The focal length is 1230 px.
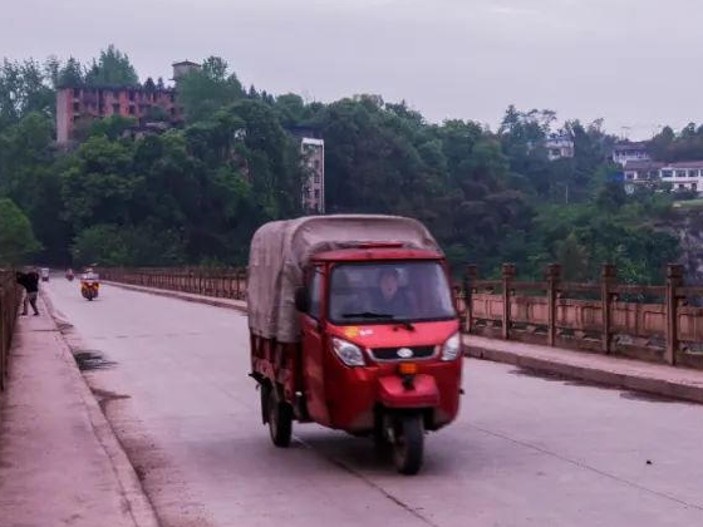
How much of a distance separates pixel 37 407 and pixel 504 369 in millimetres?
9130

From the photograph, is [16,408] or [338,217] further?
[16,408]

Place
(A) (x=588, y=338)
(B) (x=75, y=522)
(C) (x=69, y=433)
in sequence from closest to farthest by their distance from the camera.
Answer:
1. (B) (x=75, y=522)
2. (C) (x=69, y=433)
3. (A) (x=588, y=338)

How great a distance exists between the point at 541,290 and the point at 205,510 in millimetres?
18828

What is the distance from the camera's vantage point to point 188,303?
59240 mm

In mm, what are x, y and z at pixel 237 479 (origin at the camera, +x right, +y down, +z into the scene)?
(-1019, 1957, 11236)

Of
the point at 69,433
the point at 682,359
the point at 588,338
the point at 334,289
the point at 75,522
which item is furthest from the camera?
the point at 588,338

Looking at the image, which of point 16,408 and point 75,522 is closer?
point 75,522

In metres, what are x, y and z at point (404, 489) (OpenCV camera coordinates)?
(0.45, 1.92, 10.40)

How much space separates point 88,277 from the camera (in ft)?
215

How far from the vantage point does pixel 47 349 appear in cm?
2647

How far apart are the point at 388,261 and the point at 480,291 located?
18.6 m

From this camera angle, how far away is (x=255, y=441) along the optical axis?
1368 cm

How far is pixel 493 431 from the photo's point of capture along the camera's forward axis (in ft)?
45.5

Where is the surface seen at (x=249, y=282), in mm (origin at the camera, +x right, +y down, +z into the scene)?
(-1208, 233, 14801)

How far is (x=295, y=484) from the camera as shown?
35.7 feet

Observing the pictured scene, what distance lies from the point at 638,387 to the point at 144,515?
34.2ft

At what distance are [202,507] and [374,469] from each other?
2.05 meters

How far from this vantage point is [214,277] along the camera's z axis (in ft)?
216

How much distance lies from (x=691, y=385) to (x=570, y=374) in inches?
163

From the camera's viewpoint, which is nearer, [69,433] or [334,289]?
[334,289]

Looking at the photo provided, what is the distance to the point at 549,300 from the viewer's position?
25374 mm

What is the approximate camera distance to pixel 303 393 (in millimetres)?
12040
